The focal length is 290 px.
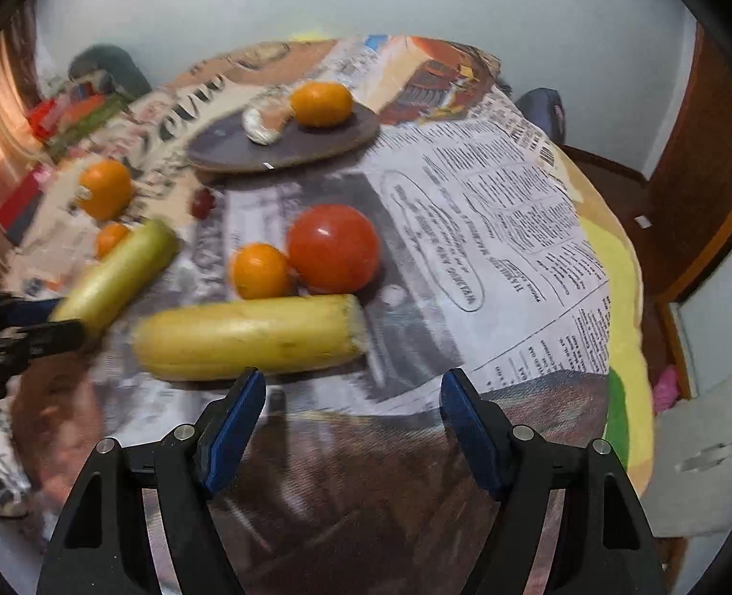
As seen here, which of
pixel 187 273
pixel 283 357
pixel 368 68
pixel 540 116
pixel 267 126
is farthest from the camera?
pixel 540 116

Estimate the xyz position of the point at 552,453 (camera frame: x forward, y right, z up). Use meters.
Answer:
(0.065, 0.055, -0.045)

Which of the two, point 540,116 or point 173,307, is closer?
point 173,307

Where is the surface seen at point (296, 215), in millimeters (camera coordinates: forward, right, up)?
(190, -47, 55)

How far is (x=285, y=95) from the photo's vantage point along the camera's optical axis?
1.118 ft

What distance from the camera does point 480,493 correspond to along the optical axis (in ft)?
0.332

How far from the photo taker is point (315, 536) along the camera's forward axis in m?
0.085

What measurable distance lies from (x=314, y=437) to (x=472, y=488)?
0.074 metres

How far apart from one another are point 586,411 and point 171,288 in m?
0.250

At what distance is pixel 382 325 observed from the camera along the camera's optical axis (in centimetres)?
14.9

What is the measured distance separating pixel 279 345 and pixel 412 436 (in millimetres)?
70

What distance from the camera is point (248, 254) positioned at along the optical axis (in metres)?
0.139

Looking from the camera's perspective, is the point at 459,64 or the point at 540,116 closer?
the point at 459,64

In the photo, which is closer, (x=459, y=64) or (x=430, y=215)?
(x=430, y=215)

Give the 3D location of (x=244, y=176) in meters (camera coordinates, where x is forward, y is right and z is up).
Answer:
(0.219, -0.101, 0.102)

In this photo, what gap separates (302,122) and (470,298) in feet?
0.764

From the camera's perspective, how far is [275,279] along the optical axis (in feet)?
0.459

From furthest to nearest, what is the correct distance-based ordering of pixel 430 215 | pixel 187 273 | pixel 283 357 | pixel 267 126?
pixel 267 126, pixel 430 215, pixel 187 273, pixel 283 357

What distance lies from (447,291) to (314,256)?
0.239 ft

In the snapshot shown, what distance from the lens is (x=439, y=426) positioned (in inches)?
4.77

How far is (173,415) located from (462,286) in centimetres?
16.5

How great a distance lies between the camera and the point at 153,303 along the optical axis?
14.9 centimetres

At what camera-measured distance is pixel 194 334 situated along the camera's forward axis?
112 mm
